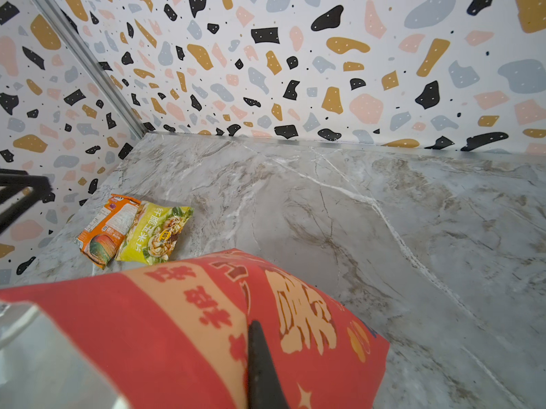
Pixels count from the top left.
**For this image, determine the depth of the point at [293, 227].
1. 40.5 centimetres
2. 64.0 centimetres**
1

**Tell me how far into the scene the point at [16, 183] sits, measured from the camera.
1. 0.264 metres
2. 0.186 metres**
2

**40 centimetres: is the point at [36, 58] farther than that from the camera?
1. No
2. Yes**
2

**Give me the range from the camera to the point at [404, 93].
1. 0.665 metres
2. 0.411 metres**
2

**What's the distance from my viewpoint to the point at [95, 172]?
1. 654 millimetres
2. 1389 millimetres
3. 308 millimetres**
1

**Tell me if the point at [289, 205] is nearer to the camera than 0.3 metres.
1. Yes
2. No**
2

